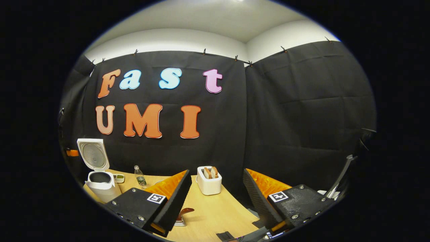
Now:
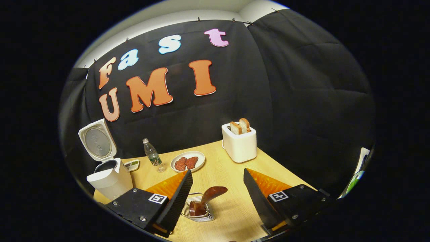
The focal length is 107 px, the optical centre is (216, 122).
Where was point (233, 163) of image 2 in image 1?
[202, 194]
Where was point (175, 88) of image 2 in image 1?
[165, 126]
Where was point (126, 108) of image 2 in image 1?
[119, 128]
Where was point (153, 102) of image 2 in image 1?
[144, 134]
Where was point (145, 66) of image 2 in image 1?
[144, 95]
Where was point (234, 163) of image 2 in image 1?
[202, 194]
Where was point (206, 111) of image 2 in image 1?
[187, 150]
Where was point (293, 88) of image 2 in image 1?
[265, 141]
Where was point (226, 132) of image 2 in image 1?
[200, 173]
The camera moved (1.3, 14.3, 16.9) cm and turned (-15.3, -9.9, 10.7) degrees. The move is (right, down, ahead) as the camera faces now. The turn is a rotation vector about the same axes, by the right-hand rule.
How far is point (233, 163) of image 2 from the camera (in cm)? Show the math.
Match in image 1: (202, 194)
Lens distortion: too large to triangulate
Depth ≈ 48.4 cm
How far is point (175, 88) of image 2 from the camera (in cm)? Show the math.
Match in image 1: (165, 126)
Lens distortion: too large to triangulate
Depth ≈ 65.4 cm
